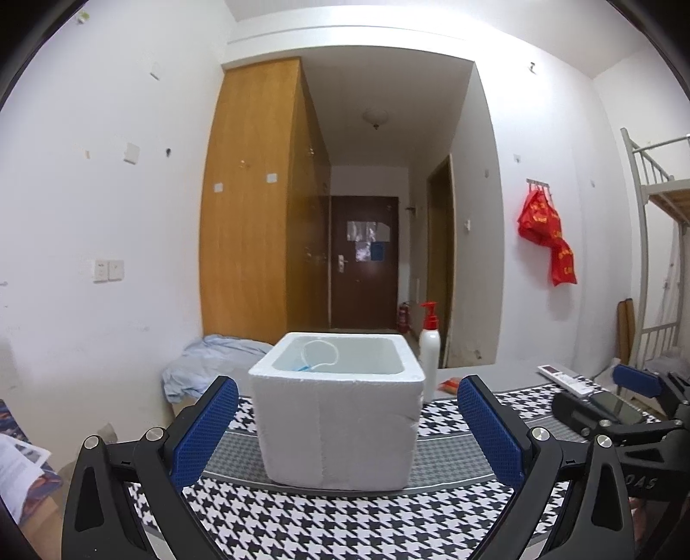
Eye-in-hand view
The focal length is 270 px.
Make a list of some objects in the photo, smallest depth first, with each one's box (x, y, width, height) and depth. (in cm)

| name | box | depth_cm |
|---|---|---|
| white foam box | [249, 333, 175, 158] | 24.8 |
| white pump bottle | [419, 302, 22, 101] | 47.8 |
| red plastic bag | [547, 202, 16, 44] | 117.4 |
| red plastic bag | [518, 189, 33, 57] | 119.1 |
| red plastic bag | [551, 239, 26, 47] | 123.7 |
| light blue cloth | [162, 335, 111, 68] | 128.2 |
| wooden wardrobe | [200, 59, 130, 284] | 145.5 |
| brown door | [427, 159, 28, 204] | 275.3 |
| red fire extinguisher | [397, 302, 13, 32] | 388.2 |
| white paper sheet | [363, 222, 14, 20] | 391.6 |
| white paper sheet | [373, 222, 18, 20] | 391.8 |
| white paper sheet | [347, 221, 20, 21] | 392.9 |
| white paper sheet | [355, 242, 16, 20] | 396.0 |
| brown door | [331, 196, 67, 134] | 397.8 |

